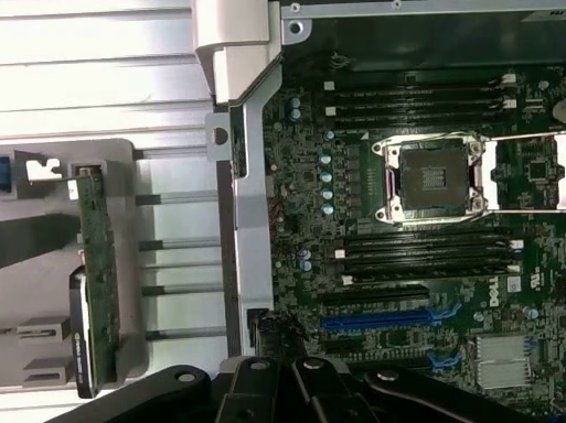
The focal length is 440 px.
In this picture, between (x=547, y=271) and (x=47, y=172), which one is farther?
(x=547, y=271)

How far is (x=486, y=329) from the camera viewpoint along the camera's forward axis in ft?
1.25

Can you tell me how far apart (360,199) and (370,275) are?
6.3 cm

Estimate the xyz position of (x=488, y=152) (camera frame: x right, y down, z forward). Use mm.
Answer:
(167, -48, 361)

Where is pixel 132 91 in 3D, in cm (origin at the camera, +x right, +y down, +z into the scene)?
(-12.9, -10.3, 36.3)

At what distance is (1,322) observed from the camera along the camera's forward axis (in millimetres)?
358

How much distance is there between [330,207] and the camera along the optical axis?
1.165 feet

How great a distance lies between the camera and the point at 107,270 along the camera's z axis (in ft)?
1.07

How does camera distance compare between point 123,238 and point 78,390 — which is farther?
point 123,238

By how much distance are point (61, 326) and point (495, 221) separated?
1.211 ft

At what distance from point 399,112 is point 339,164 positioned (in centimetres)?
6.6

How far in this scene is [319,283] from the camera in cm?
36.7

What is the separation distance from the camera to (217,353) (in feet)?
1.25

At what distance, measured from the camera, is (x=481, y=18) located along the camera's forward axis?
0.23m

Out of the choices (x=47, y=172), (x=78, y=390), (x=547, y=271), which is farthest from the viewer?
(x=547, y=271)

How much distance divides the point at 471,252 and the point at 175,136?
27.0 cm

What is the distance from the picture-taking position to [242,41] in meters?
0.20

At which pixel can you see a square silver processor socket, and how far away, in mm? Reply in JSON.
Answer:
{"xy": [436, 180], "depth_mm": 368}
